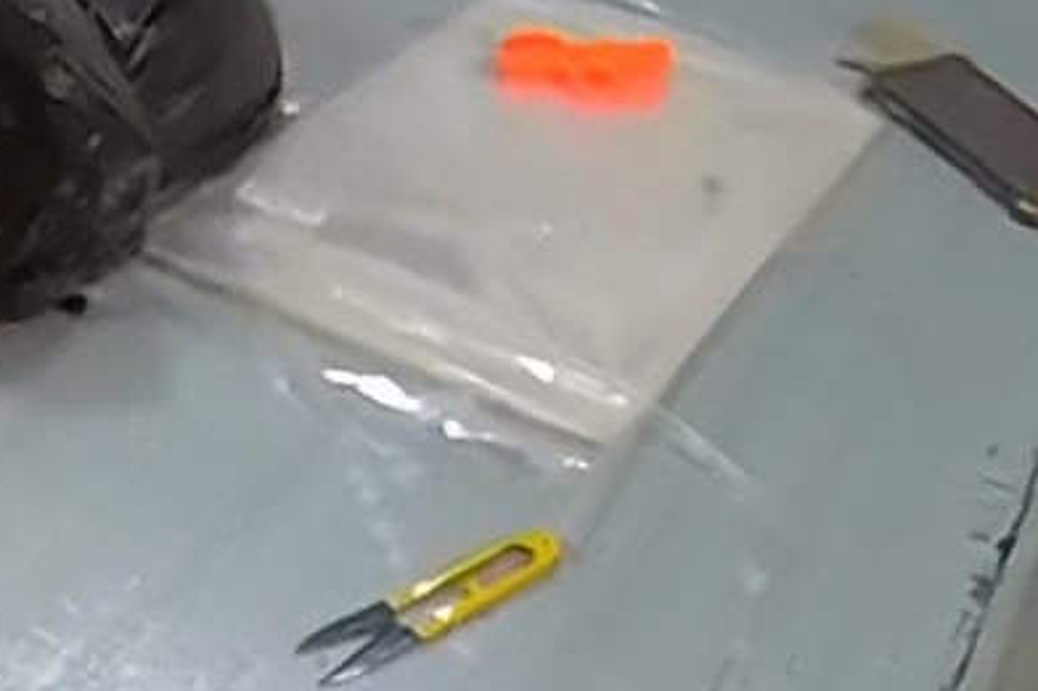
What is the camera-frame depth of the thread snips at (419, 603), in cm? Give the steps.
Edge pixels: (302, 656), (555, 533)
True size across the line of sight ≈ 10.5 cm
Size in pixels = √((555 − 302)² + (656 − 533)²) = 281 px
Focal length ≈ 1490 px
Depth = focal length × true size ÷ size in pixels = 1490 × 10.5 ÷ 281 = 55.7 cm
